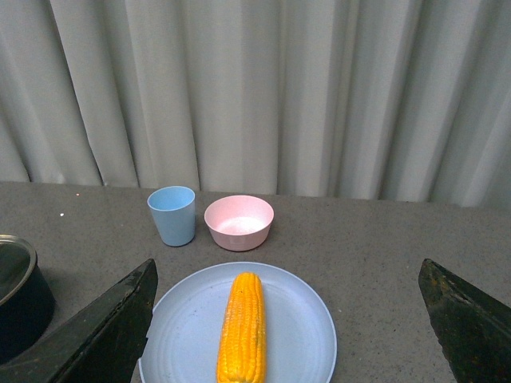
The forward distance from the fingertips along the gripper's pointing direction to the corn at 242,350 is 12.5 centimetres.
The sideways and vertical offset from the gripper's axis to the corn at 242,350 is 2.2 centimetres left and 23.0 centimetres down.
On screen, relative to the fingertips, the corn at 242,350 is lower.
